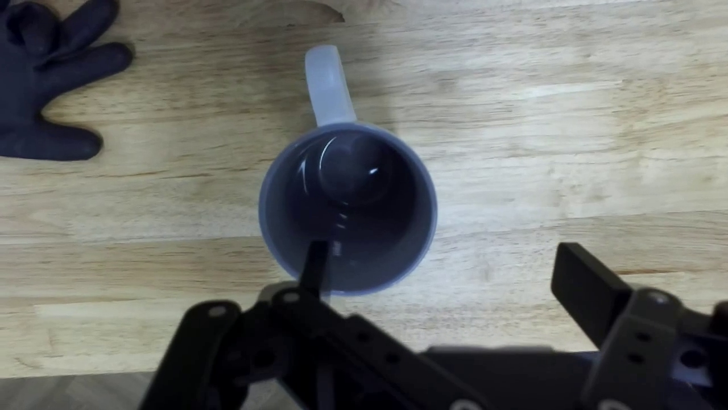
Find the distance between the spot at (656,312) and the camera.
Maybe 10.9 cm.
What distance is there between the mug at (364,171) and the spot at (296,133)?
About 5.8 cm apart.
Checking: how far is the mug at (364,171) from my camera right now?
The mug at (364,171) sits about 31.3 cm away.
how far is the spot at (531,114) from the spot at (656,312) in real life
About 22.3 cm, straight-line.
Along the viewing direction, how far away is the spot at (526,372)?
I'd say 9.0 cm.
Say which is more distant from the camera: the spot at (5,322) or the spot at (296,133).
The spot at (5,322) is the more distant one.
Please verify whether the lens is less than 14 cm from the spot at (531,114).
Nope
